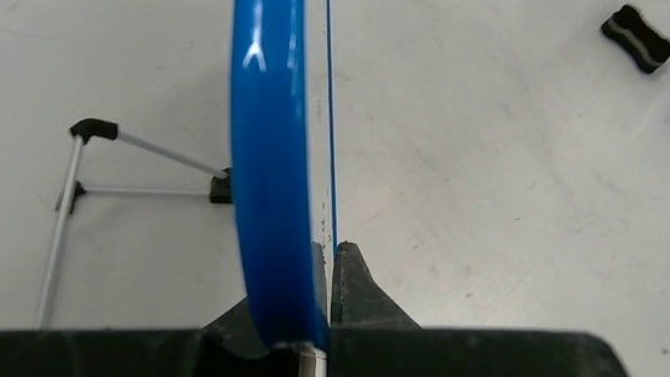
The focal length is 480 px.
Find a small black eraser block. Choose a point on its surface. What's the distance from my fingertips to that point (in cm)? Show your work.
Where the fingertips would meet: pixel (329, 253), depth ~ 14.9 cm
Small black eraser block: pixel (624, 28), depth ~ 48.0 cm
Forward = object depth - fingertip depth = 48.0 - 14.9 = 33.1 cm
Right of the fingertips ~ 28.8 cm
Down from the fingertips ~ -19.1 cm
Total distance = sqrt(forward**2 + right**2 + down**2) = sqrt(33.1**2 + 28.8**2 + (-19.1)**2) = 47.9 cm
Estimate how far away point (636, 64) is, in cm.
48.8
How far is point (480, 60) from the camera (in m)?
0.457
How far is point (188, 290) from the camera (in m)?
0.338
